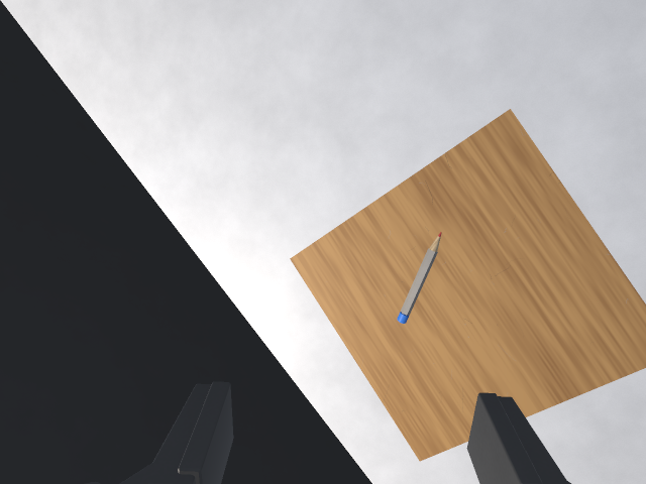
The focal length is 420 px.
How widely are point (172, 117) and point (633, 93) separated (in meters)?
0.456

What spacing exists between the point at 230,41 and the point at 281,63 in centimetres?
6.4

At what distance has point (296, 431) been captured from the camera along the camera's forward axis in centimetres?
92.7

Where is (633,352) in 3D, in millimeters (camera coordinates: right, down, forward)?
(277, 99, 377)

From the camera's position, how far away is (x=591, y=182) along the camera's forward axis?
369 millimetres

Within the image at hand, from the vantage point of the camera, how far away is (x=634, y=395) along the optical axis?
382mm

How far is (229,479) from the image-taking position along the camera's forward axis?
72.1cm

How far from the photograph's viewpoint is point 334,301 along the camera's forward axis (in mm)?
458

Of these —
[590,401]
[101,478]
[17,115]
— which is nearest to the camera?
[590,401]

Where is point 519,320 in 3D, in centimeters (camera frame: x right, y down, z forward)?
(18.7, 7.5, 40.2)

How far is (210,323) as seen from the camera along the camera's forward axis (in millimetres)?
944

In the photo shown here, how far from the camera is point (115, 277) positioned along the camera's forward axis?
0.822 metres

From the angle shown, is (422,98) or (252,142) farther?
(252,142)

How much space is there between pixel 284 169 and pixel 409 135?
0.136 m

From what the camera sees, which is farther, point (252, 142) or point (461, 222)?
point (252, 142)

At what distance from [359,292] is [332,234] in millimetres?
69

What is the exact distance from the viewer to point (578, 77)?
362mm
